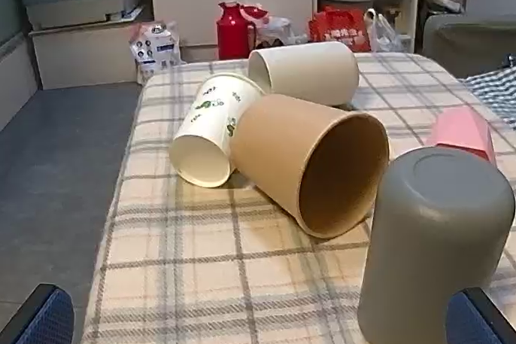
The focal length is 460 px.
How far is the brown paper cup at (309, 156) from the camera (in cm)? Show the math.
Physical span ~ 7.7 cm
Edges: (296, 220), (320, 106)
Span in the image = sqrt((320 - 296)**2 + (220 - 106)**2) = 116 px
Depth = focal length * physical span / span in the image = 460 * 7.7 / 116 = 30.5 cm
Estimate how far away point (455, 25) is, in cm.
104.3
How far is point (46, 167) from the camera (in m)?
1.401
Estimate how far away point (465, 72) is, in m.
1.096
